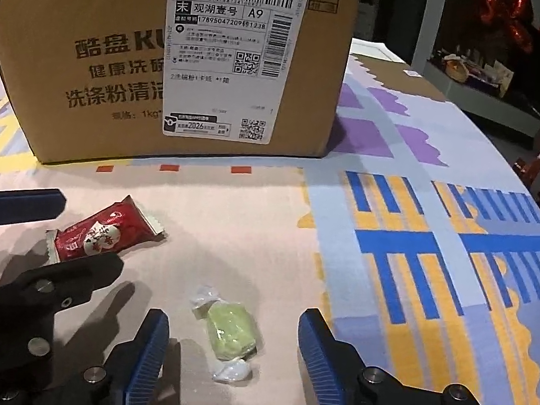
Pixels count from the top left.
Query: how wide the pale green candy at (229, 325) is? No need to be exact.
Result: Around 0.02 metres.
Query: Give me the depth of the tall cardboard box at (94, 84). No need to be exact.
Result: Around 0.16 metres.
